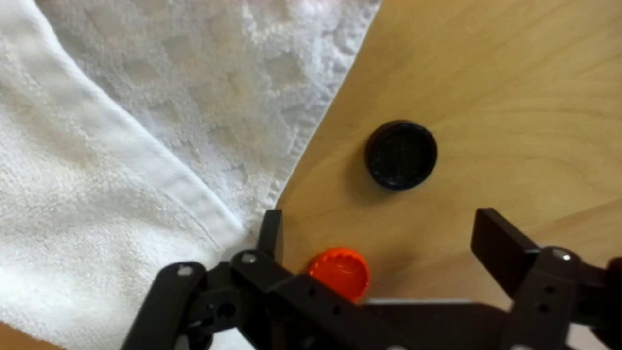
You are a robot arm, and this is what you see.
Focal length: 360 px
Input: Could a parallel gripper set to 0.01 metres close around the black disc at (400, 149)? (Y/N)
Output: N
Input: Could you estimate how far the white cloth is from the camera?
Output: roughly 0.138 metres
